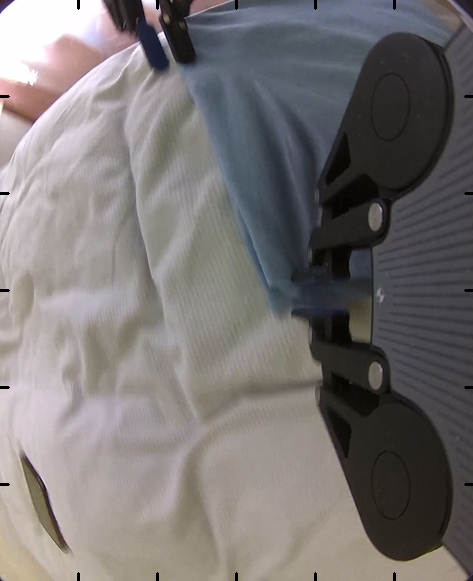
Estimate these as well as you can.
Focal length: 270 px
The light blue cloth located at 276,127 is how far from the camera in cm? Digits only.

15.2

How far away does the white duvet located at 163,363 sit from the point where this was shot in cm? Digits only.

20.1

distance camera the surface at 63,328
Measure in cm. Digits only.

23.0

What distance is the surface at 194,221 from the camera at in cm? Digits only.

17.2

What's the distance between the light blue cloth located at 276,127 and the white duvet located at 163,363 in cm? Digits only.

18.8

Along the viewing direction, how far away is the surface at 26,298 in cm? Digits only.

26.0

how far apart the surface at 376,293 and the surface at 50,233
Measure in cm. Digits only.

29.1

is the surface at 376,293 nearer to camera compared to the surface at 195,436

Yes

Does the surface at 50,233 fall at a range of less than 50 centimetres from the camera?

Yes

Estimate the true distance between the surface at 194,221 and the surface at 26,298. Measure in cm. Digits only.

25.0

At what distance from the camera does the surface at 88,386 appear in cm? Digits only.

22.0

